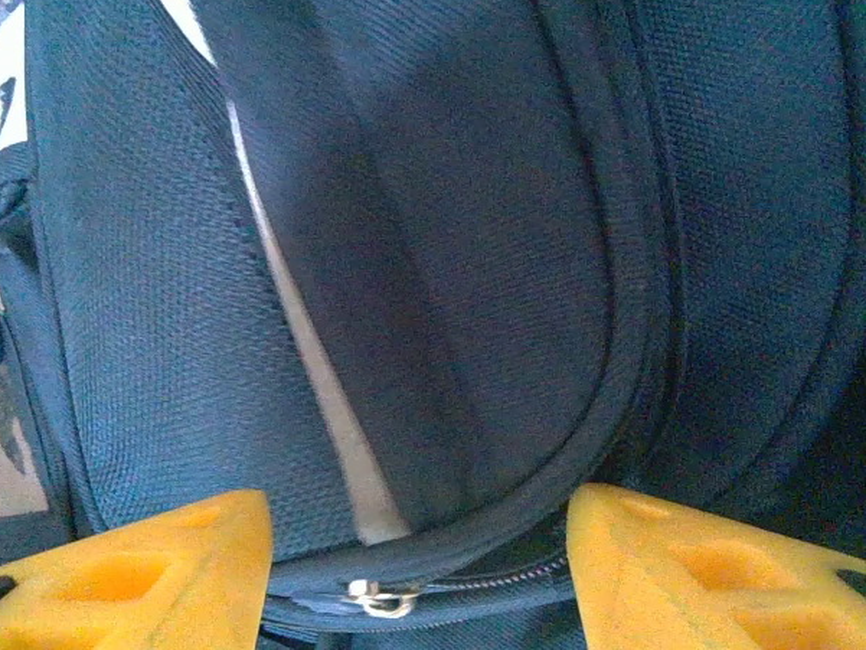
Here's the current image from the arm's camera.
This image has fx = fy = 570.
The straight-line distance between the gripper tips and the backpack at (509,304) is 3.9 centimetres.
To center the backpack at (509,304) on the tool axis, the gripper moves 1.6 centimetres to the right and 3.0 centimetres up.
